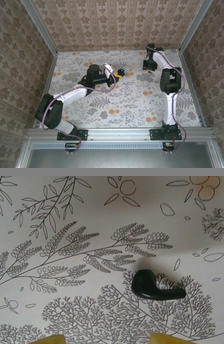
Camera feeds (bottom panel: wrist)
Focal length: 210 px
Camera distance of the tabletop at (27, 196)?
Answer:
The estimated depth of the tabletop at (27, 196) from the camera is 114 millimeters.
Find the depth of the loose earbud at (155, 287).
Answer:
The estimated depth of the loose earbud at (155, 287) from the camera is 118 millimeters.
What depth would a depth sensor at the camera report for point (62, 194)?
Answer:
Measured from the camera, point (62, 194) is 114 millimeters away.
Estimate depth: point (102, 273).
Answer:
Seen from the camera, point (102, 273) lies at a depth of 127 millimeters.
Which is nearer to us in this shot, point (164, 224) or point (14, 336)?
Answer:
Of the two, point (164, 224) and point (14, 336), the one nearest the camera is point (164, 224).
